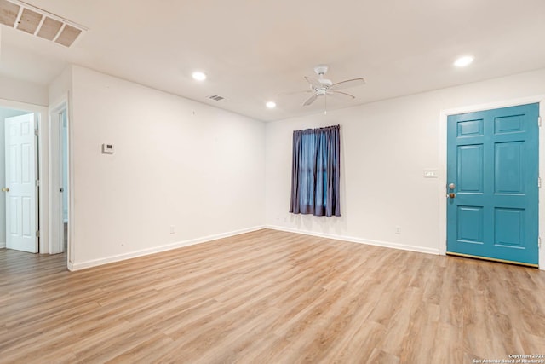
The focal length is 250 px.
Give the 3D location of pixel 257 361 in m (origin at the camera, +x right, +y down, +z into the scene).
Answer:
(-0.10, 1.19, 1.69)

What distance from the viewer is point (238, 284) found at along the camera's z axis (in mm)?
2961

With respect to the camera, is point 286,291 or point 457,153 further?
point 457,153

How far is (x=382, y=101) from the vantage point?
4781 mm

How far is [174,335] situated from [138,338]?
255mm

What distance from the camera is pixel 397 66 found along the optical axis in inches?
132

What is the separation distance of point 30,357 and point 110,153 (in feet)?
8.75

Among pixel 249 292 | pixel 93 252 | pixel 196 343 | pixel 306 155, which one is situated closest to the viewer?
pixel 196 343

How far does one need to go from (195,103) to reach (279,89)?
1703mm

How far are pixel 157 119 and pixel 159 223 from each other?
175cm

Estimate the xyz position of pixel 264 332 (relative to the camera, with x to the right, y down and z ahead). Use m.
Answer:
(-0.06, 1.19, 2.03)

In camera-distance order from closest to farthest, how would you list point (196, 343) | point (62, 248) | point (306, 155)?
point (196, 343), point (62, 248), point (306, 155)

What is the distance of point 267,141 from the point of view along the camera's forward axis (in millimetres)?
6523

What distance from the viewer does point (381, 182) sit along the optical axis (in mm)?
4824

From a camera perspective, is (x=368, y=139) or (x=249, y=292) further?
(x=368, y=139)

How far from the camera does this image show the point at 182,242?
15.1 feet

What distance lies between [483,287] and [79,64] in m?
5.67

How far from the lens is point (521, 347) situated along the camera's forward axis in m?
1.84

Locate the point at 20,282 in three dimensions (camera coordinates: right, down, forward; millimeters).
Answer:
(-2917, 1165, 2955)

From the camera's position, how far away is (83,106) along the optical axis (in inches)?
136

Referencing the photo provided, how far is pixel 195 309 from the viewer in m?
2.38

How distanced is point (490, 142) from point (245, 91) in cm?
389
